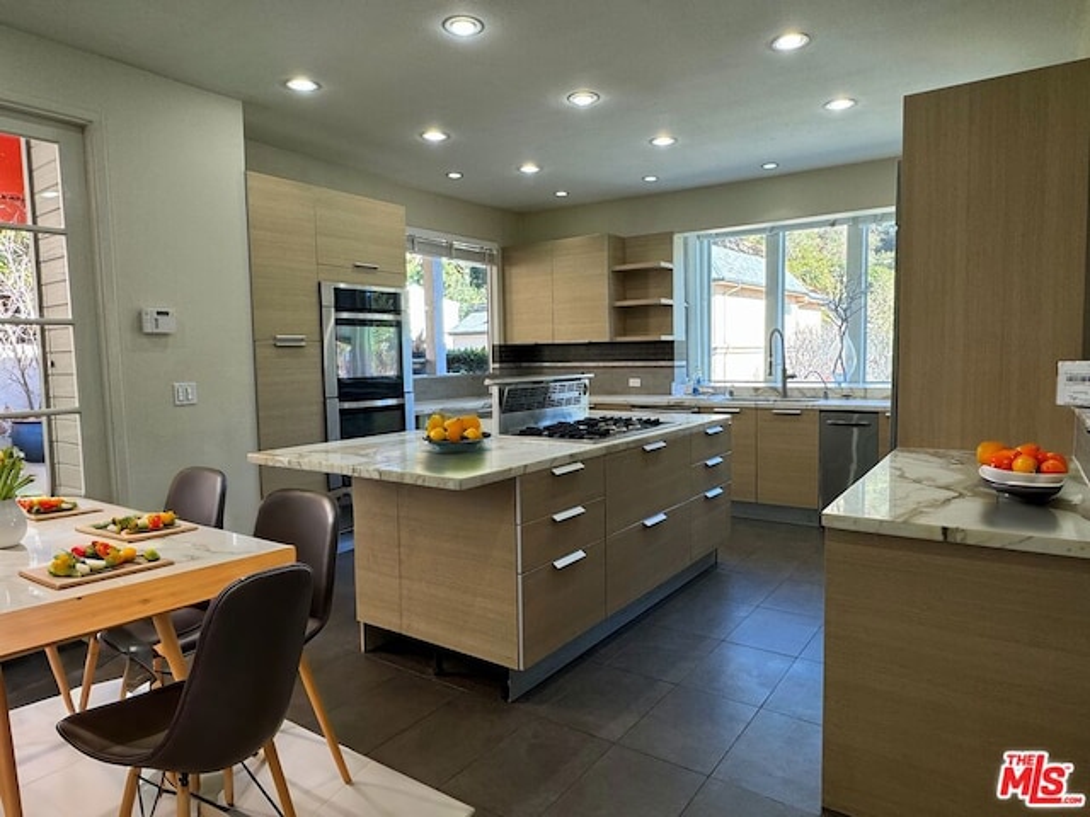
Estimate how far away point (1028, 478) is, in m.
1.697
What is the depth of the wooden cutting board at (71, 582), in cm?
156.4
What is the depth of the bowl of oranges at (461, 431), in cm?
261.9
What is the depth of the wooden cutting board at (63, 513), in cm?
222.7
